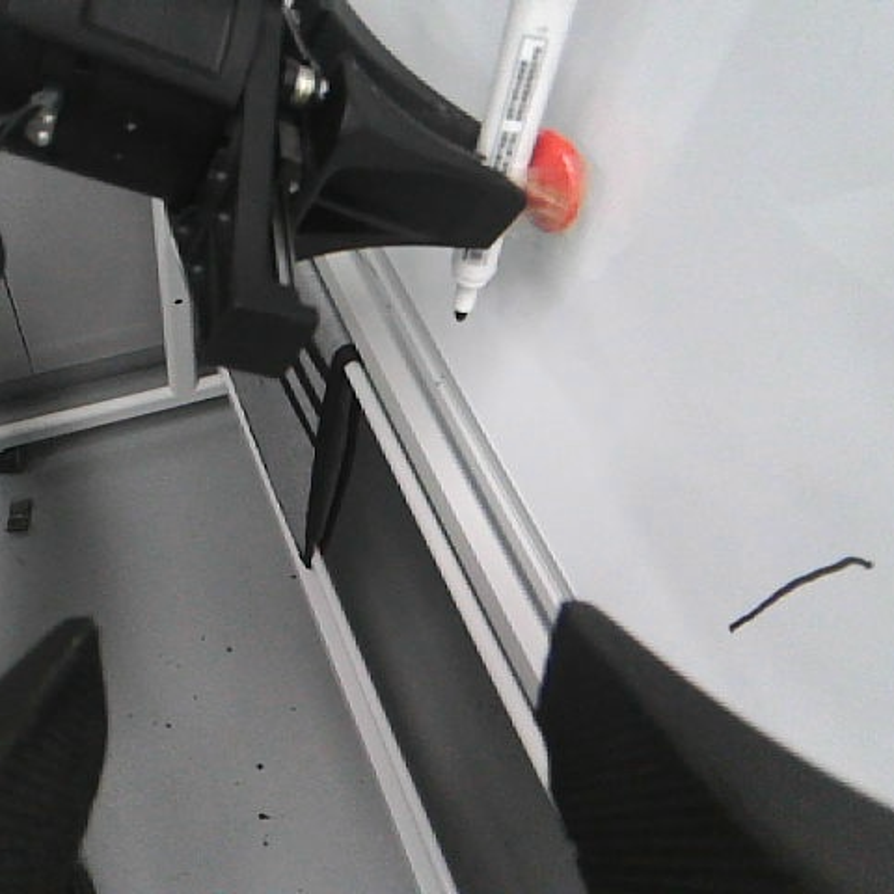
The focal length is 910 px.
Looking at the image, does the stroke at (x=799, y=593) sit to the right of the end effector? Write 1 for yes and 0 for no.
1
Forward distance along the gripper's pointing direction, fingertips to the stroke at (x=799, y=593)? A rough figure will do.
12 cm
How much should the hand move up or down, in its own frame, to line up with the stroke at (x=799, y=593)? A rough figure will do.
down: 6 cm
